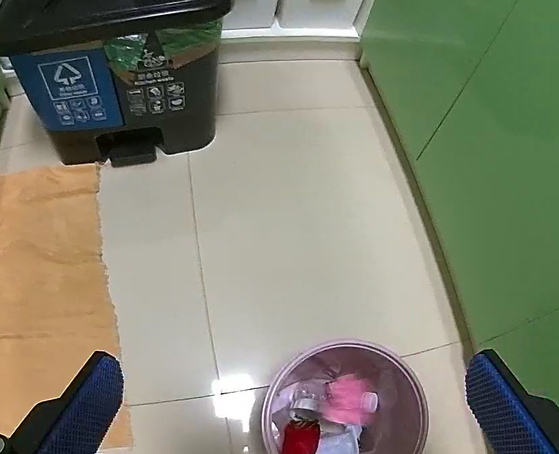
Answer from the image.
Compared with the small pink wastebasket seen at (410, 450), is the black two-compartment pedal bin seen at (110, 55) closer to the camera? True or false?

False

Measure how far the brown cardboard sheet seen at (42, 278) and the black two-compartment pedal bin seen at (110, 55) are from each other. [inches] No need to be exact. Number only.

17

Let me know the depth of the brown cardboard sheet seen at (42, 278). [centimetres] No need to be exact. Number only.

69

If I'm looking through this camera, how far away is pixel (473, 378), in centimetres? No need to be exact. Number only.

10

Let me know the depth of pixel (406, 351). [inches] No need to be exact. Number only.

28

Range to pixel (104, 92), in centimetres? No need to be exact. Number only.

64

